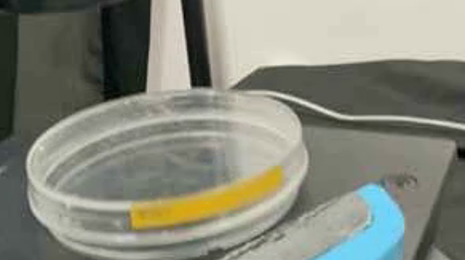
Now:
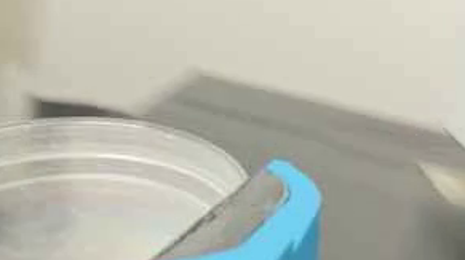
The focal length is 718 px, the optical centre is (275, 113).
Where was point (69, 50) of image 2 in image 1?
[382, 4]
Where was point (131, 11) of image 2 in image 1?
out of view
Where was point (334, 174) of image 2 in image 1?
out of view
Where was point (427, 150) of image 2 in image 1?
out of view
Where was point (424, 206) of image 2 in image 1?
out of view
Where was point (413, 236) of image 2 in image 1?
out of view
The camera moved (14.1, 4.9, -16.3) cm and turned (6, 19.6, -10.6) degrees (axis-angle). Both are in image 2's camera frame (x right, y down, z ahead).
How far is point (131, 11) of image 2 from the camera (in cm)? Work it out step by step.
In image 1: out of view, so can't triangulate
Depth ≈ 102.6 cm
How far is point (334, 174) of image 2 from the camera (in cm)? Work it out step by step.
In image 1: out of view, so can't triangulate
Depth ≈ 56.6 cm
